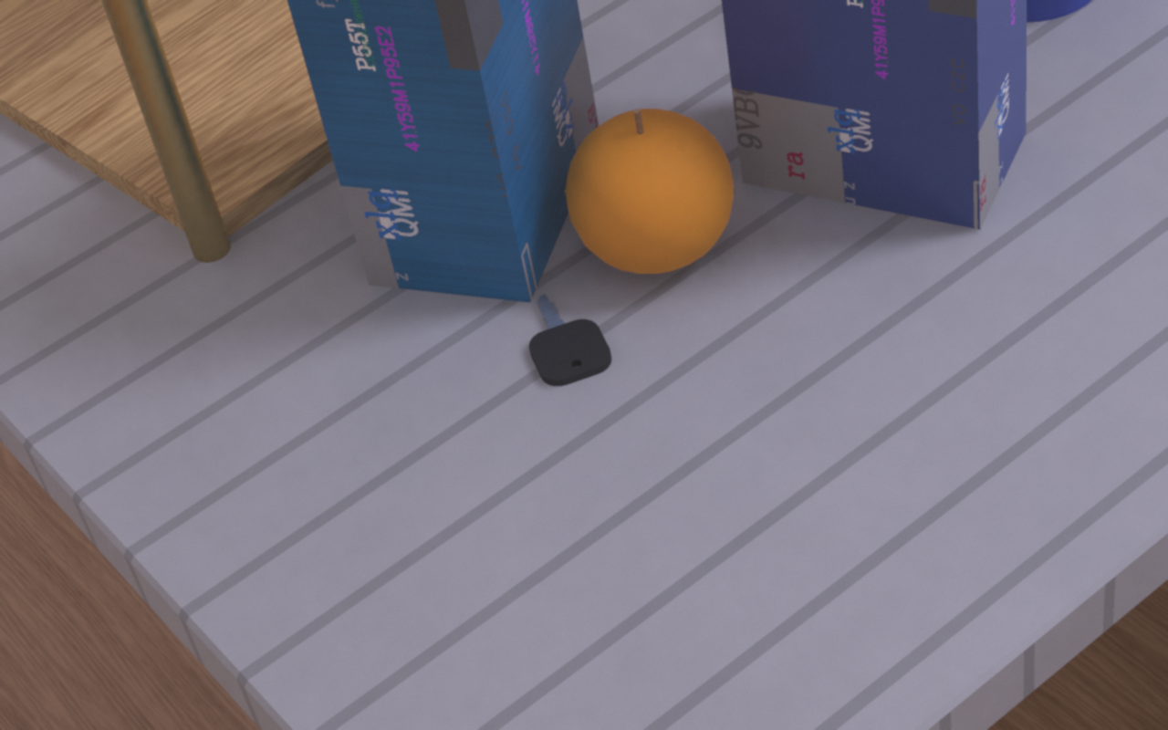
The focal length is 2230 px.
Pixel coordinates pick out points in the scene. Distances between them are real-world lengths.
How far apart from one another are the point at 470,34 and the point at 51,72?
0.29 metres

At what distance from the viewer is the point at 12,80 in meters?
0.98

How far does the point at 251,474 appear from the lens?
0.81 m

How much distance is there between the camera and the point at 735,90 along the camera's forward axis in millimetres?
846

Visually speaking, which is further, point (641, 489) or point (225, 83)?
point (225, 83)

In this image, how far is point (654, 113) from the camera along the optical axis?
2.721 feet

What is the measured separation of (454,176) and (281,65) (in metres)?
0.18

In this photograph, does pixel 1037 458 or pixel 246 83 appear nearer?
pixel 1037 458

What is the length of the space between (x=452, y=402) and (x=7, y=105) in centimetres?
28.1

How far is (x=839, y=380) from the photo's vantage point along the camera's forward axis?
80.0 centimetres

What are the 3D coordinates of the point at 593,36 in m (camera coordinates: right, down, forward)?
(0.004, -0.142, 0.960)

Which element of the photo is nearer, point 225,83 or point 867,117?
point 867,117

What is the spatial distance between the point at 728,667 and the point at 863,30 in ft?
0.78

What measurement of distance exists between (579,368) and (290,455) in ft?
0.36

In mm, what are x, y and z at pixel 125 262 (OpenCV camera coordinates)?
(-185, -41, 899)

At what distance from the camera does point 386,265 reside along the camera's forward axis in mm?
857

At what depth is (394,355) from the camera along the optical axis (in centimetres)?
84.0

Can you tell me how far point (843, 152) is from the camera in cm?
84.5

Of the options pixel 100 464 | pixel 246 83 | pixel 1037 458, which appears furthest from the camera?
pixel 246 83

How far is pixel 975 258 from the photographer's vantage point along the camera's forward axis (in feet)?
2.73

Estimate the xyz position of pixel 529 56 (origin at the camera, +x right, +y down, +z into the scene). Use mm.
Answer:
(-20, -113, 817)

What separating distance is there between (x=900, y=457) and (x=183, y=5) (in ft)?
1.36

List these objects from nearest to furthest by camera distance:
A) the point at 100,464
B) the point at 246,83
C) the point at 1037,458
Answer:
the point at 1037,458, the point at 100,464, the point at 246,83
